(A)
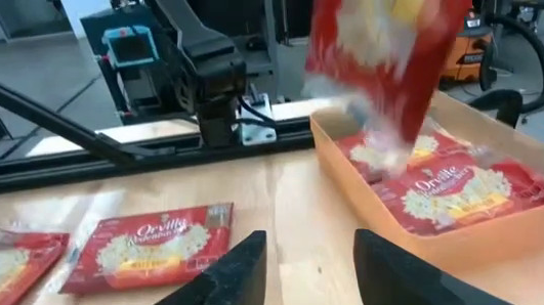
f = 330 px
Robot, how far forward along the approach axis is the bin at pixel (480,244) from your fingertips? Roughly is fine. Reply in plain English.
Around 13 cm to go.
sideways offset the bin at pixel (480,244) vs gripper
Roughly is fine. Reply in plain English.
My estimate is 15 cm right.
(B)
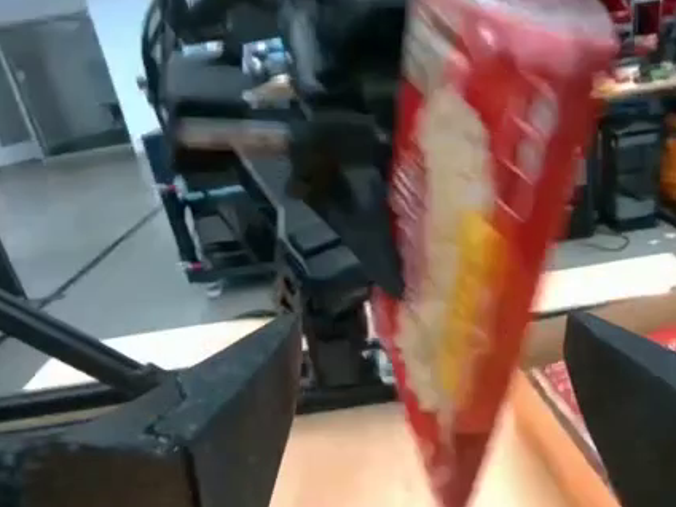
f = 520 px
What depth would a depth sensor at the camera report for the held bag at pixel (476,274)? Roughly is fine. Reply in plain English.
The camera is 15 cm from the held bag at pixel (476,274).
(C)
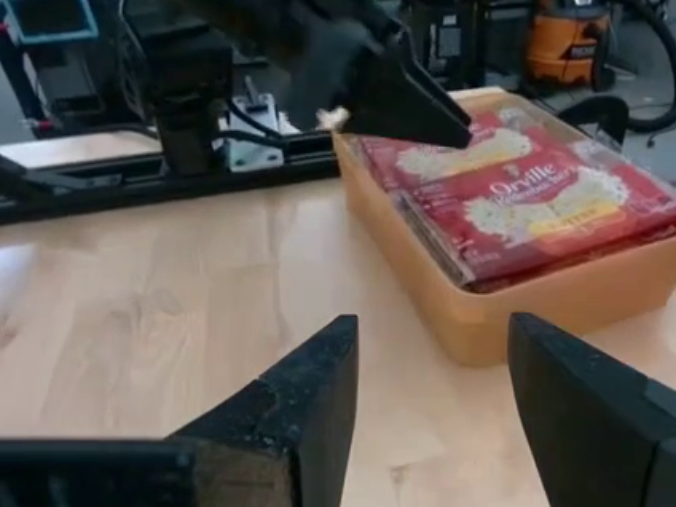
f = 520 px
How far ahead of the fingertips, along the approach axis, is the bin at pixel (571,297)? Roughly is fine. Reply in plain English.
17 cm.
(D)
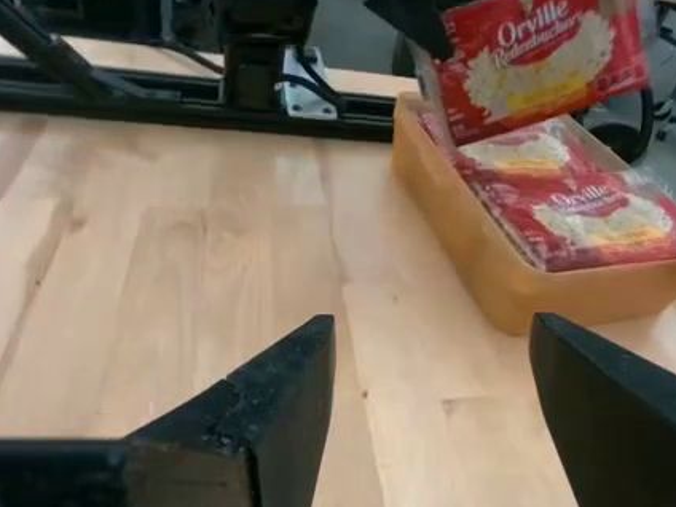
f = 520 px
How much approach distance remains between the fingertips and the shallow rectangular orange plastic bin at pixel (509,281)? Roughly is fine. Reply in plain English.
About 20 cm.
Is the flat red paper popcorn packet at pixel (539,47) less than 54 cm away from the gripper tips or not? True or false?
True
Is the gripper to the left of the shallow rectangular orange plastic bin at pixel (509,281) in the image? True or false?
True
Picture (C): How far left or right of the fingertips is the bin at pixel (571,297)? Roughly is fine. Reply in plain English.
For the bin at pixel (571,297): 10 cm right.
